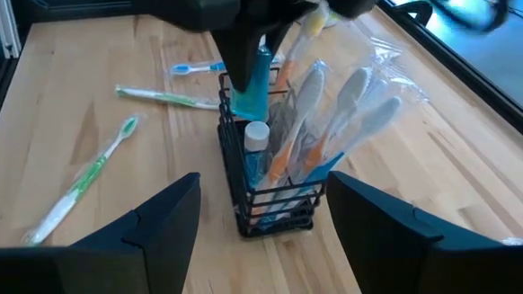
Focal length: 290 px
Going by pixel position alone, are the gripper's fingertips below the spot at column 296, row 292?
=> No
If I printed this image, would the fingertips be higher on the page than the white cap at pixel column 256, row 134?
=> No
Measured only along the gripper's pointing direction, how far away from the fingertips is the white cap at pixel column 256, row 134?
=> Approx. 150 mm
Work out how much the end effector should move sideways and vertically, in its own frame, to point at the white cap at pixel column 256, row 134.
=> Right 3 mm / down 39 mm
